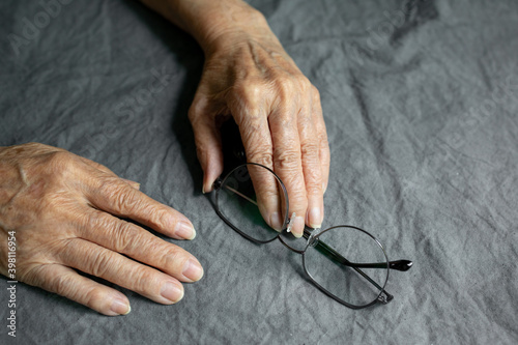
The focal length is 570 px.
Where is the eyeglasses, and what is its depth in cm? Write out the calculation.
Location: (320, 250)
Edge pixels: (217, 181), (393, 297)
Size in pixels = sqrt((393 - 217)^2 + (297 - 181)^2) = 211 px
Real size: about 13.3 cm
Depth = focal length * real size / size in pixels = 570 * 13.3 / 211 = 35.9 cm
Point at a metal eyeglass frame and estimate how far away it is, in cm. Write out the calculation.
Location: (317, 243)
Edge pixels: (213, 183), (392, 295)
Size in pixels = sqrt((392 - 213)^2 + (295 - 183)^2) = 211 px
Real size: about 13.3 cm
Depth = focal length * real size / size in pixels = 570 * 13.3 / 211 = 35.9 cm
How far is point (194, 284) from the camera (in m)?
0.35
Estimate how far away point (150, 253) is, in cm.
33.8
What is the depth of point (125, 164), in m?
0.40
